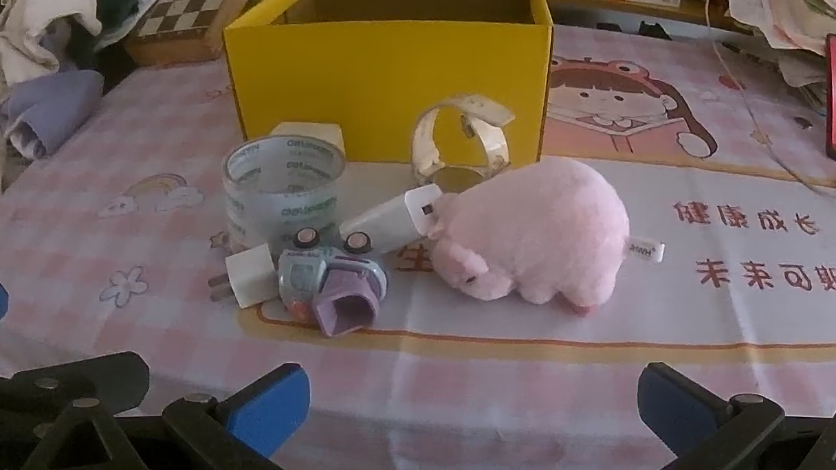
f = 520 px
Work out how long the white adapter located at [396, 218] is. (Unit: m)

0.057 m

